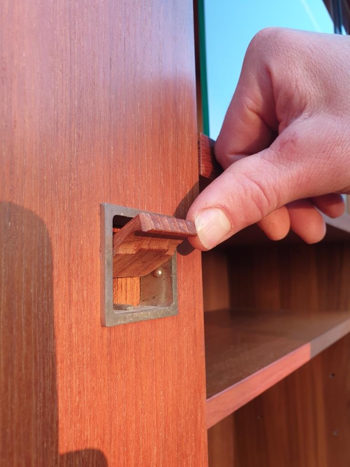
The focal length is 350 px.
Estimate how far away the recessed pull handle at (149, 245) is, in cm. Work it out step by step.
Endpoints: (114, 278), (184, 219)
Physical size ≈ 3.8 cm
Size in the image = √((184 − 114)² + (278 − 219)²) = 92 px
Depth = focal length × physical size ÷ size in the image = 350 × 3.8 ÷ 92 = 14.5 cm
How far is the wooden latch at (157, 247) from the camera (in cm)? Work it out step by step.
Endpoints: (113, 278), (183, 219)
Physical size ≈ 3.8 cm
Size in the image = √((183 − 113)² + (278 − 219)²) = 92 px
Depth = focal length × physical size ÷ size in the image = 350 × 3.8 ÷ 92 = 14.5 cm
